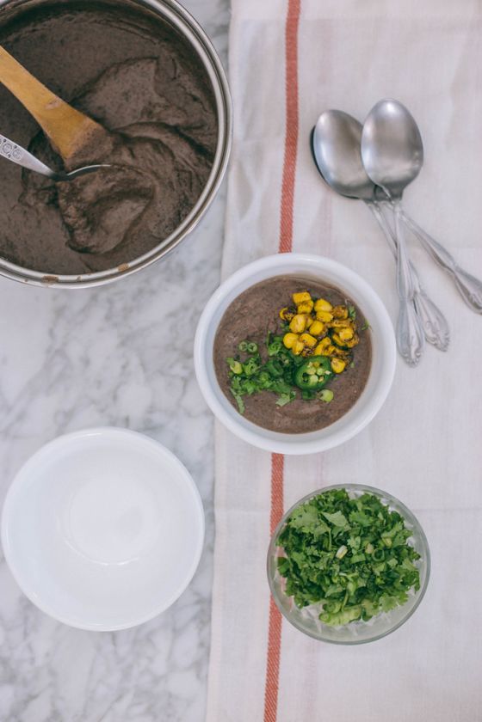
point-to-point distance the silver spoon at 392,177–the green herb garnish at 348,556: 25.2 cm
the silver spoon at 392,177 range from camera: 72.9 cm
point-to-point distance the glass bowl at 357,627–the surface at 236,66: 38.6 cm
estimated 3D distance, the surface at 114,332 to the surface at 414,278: 20.9 cm
